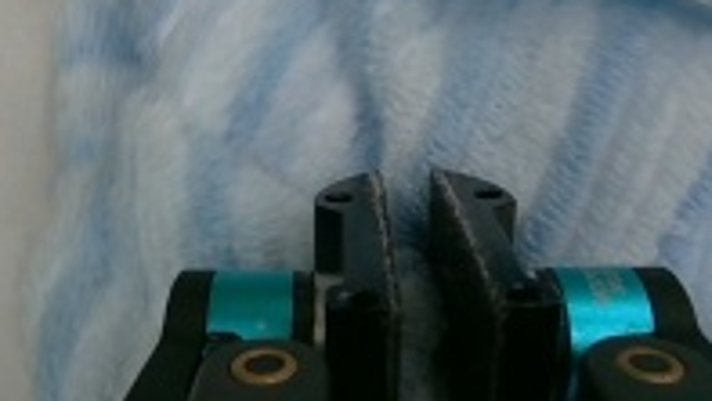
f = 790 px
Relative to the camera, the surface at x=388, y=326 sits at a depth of 7.9 cm.
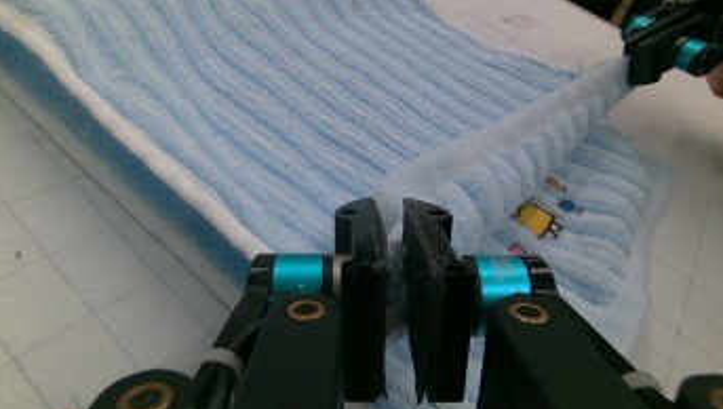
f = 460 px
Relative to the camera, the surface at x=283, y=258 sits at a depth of 8.4 cm.
